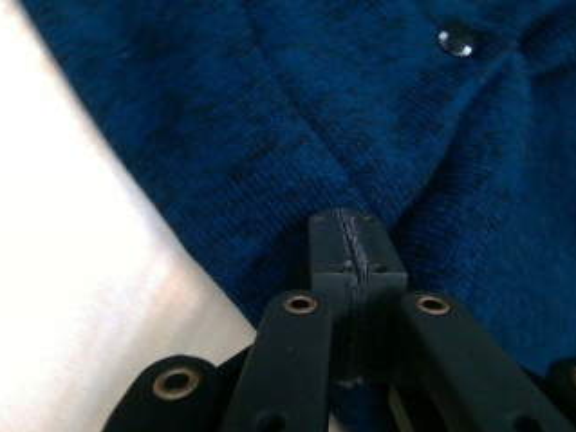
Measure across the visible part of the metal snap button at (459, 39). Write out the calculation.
Real span ≈ 1.5 cm
Opposite edges: (437, 39), (477, 39)
Apparent span = 477 - 437 = 40 px
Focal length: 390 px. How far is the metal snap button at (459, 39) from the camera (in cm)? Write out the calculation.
Distance from the camera = focal length × real span / apparent span = 390 × 1.5 / 40 = 14.6 cm
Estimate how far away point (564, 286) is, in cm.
11.2
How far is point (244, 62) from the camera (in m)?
0.12
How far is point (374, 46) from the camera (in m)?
0.13
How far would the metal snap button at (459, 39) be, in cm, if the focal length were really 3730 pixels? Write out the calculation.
Distance from the camera = focal length × real span / apparent span = 3730 × 1.5 / 40 = 139.9 cm
